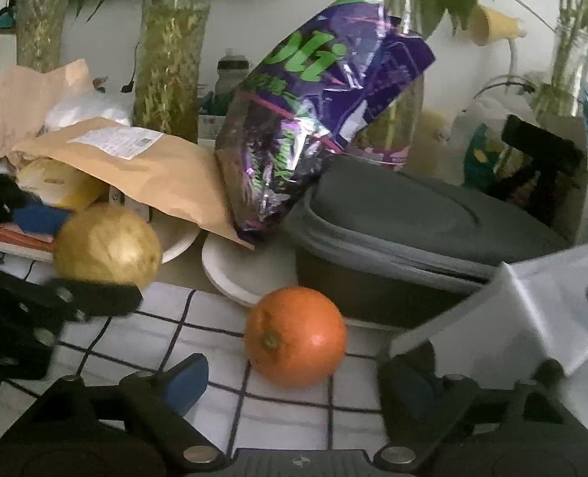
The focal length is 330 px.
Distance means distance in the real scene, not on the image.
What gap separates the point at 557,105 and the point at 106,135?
479mm

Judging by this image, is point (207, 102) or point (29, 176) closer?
point (29, 176)

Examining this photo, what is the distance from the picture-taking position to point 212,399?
0.494 feet

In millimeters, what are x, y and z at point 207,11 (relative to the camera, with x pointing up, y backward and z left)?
(231, -274, 87)

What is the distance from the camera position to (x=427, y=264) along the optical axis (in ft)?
0.52

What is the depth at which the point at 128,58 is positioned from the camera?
0.76 m

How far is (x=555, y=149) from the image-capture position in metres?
0.23

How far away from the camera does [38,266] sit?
206mm

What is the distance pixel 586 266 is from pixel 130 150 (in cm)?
29.1

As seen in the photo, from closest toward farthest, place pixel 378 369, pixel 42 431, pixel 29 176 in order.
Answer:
pixel 42 431 → pixel 378 369 → pixel 29 176

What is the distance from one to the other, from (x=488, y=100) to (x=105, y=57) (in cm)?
94.4

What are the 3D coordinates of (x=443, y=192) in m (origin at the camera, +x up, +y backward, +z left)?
(0.036, -0.227, -0.108)

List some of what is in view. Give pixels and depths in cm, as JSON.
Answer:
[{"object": "purple-and-green bag", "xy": [314, 132], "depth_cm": 23.1}, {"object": "black-gridded white tabletop", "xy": [287, 409], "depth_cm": 15.2}, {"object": "orange", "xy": [295, 336], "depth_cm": 14.3}]

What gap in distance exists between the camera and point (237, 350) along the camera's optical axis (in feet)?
0.59

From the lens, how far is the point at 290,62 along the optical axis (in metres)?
0.21

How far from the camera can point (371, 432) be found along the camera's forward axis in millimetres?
145

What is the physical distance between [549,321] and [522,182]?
0.757 ft

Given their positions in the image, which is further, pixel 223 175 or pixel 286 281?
pixel 223 175
